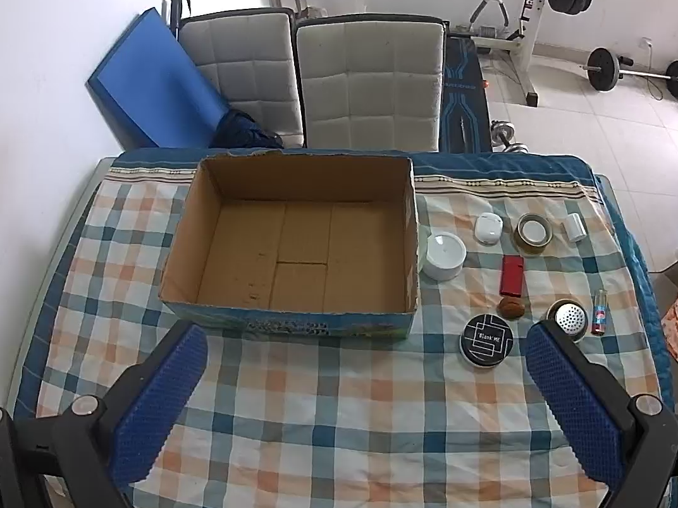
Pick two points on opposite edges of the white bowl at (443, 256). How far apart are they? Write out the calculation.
True size ≈ 7.6 cm
Opposite edges: (441, 281), (449, 232)
Apparent size = √((449 - 441)² + (281 - 232)²) = 50 px
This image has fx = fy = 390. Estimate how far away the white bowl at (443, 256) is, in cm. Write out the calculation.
Depth = focal length · true size / apparent size = 390 · 7.6 / 50 = 59.3 cm
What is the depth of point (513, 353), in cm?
49.9
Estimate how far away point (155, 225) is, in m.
0.63
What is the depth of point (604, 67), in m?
1.96
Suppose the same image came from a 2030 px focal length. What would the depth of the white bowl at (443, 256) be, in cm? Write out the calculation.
Depth = focal length · true size / apparent size = 2030 · 7.6 / 50 = 308.6 cm
